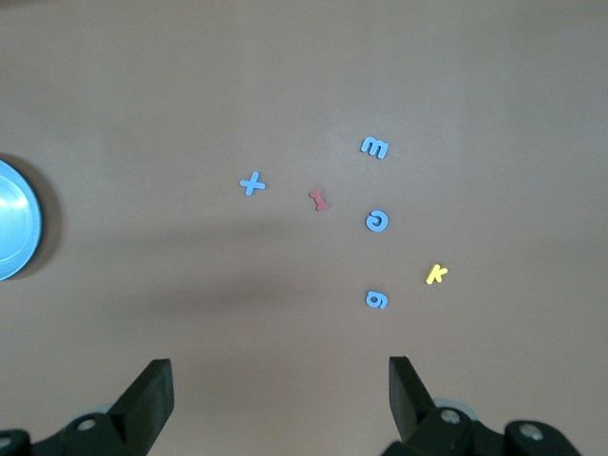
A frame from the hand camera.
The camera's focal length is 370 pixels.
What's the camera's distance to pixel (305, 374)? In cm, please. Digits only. 60
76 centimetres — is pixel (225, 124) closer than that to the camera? Yep
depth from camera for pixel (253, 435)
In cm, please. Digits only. 61
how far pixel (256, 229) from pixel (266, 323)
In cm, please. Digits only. 15
